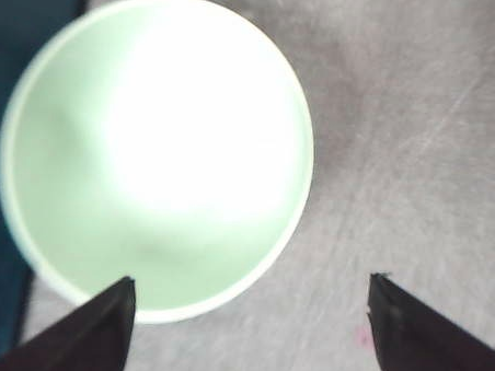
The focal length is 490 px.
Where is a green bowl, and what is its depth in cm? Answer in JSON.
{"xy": [157, 143], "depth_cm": 26.5}
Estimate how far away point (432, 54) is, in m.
0.245
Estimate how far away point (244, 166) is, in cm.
25.6
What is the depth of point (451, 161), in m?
0.239
